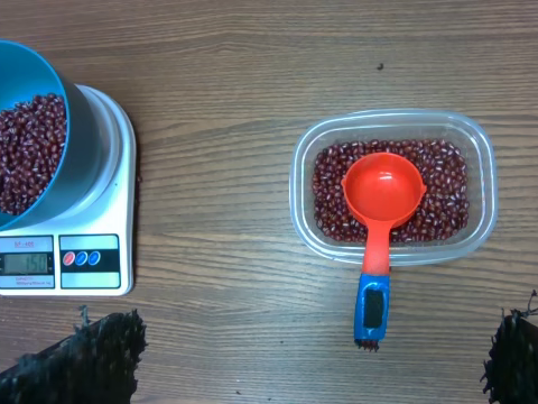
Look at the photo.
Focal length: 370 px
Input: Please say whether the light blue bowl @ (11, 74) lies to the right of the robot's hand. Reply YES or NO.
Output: NO.
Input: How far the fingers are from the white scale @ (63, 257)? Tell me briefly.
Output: Roughly 0.38 m.
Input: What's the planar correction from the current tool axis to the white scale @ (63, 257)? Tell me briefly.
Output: It's 0.27 m left and 0.14 m down.
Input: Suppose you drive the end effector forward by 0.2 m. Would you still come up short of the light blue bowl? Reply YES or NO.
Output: YES.
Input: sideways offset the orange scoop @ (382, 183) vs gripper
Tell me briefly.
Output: From here, 0.05 m right.
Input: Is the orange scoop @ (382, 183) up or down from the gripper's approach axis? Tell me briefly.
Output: It's down in the gripper's frame.
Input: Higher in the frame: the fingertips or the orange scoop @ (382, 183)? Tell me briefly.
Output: In the frame, the orange scoop @ (382, 183) appears higher than the fingertips.
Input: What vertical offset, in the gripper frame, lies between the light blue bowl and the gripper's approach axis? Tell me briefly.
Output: Approximately 0.04 m up.
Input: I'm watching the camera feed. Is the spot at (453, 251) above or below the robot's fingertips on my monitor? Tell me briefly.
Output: In the photo, the spot at (453, 251) is above the robot's fingertips.
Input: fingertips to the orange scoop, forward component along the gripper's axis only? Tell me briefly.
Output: 0.22 m or so.
